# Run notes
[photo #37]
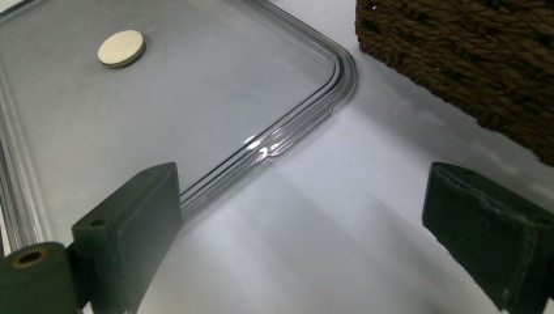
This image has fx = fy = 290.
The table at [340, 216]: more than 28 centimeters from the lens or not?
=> Nope
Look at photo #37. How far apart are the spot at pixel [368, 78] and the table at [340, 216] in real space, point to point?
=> About 8.2 centimeters
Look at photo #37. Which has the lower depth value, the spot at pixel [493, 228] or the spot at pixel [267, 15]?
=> The spot at pixel [493, 228]
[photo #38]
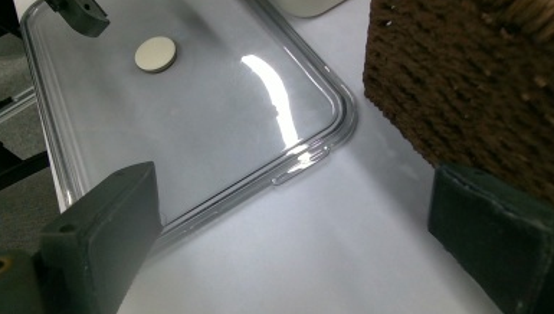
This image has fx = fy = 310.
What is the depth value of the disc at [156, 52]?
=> About 25.2 centimeters
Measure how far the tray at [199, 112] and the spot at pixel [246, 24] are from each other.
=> About 9.0 centimeters
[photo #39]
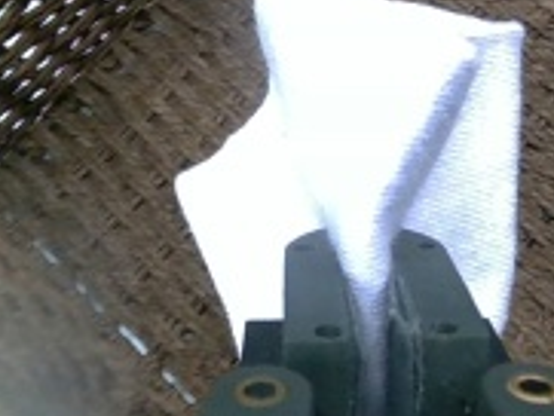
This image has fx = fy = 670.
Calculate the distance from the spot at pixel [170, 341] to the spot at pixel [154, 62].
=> About 12.1 centimeters
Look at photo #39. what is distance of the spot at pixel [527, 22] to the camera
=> About 27.6 centimeters
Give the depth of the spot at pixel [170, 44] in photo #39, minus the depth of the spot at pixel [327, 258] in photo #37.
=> 18.1 centimeters
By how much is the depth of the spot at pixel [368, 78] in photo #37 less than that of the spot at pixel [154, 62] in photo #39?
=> 13.6 centimeters
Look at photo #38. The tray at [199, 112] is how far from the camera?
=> About 22.8 centimeters
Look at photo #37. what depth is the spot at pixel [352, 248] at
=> About 11.6 centimeters
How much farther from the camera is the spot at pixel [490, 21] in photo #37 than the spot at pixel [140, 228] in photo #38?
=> 2.6 centimeters
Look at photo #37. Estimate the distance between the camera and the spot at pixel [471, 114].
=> About 13.4 centimeters
